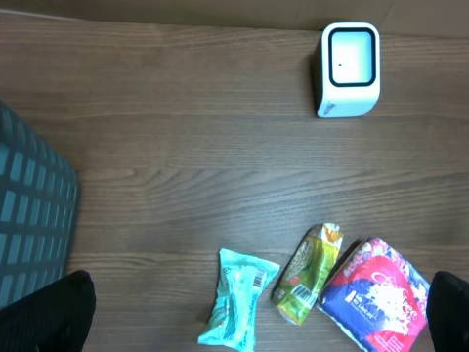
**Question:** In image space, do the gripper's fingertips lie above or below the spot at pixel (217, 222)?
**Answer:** Below.

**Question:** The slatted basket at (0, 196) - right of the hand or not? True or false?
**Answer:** False.

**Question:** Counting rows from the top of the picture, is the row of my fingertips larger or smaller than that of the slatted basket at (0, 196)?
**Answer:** Larger.

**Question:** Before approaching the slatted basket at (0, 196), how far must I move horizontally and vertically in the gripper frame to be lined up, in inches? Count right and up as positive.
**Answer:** [-8.4, -2.3]

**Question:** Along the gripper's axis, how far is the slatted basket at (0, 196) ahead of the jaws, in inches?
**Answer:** 6.2

